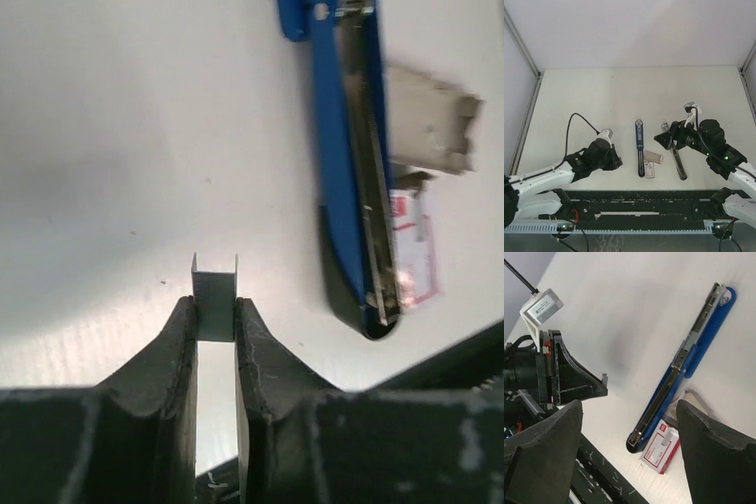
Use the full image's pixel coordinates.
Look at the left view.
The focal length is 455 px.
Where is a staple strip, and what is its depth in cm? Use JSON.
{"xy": [213, 286], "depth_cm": 13.1}
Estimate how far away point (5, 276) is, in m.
0.158
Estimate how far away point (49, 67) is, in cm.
15.2
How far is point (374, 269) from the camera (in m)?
0.199
